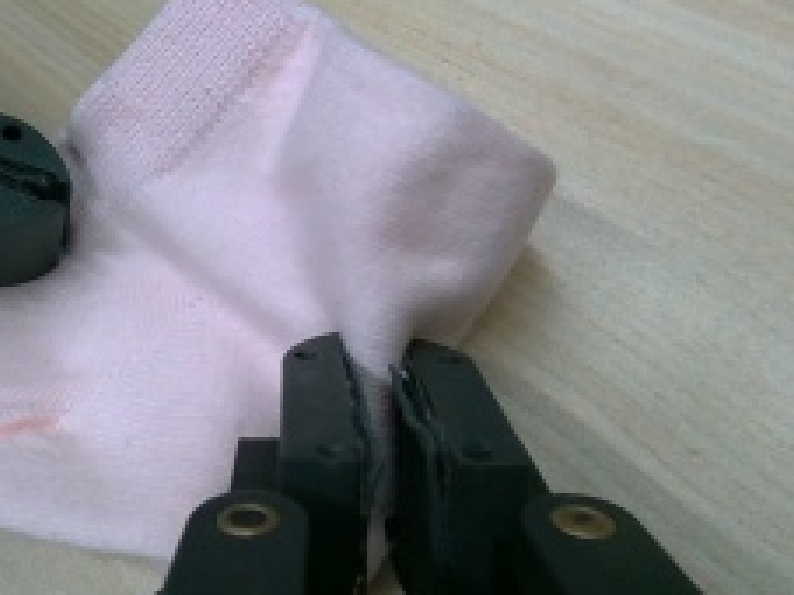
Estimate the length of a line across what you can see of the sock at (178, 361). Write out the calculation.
Physical span ≈ 7.5 cm
Edge pixels: (61, 540), (378, 58)
Apparent span = √((378 − 61)² + (540 − 58)²) = 577 px
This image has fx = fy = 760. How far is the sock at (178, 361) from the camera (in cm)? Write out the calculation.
Distance from the camera = focal length × physical span ÷ apparent span = 760 × 7.5 ÷ 577 = 9.9 cm
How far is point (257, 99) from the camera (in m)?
0.101
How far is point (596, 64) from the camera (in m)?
0.128
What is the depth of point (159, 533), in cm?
9.9
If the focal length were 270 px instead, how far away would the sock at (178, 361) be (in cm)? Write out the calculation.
Distance from the camera = focal length × physical span ÷ apparent span = 270 × 7.5 ÷ 577 = 3.5 cm
